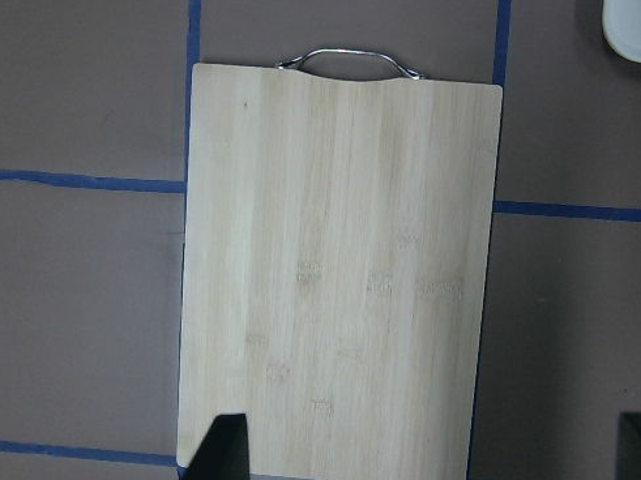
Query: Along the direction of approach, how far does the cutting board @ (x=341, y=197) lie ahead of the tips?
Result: Roughly 32.7 cm ahead of the tips.
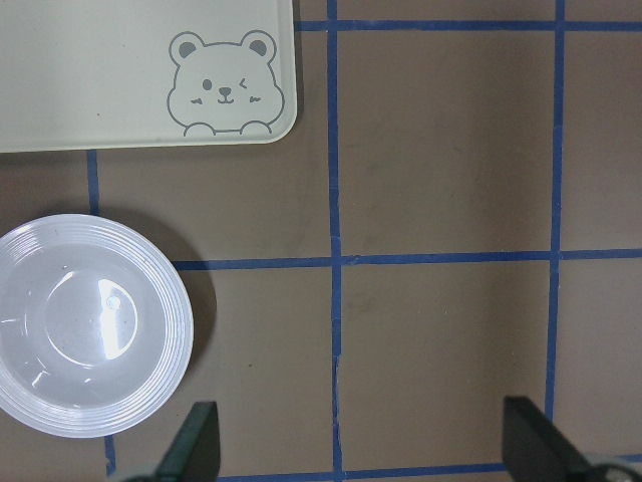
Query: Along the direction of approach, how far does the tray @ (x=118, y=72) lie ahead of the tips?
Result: Roughly 31.8 cm ahead of the tips.
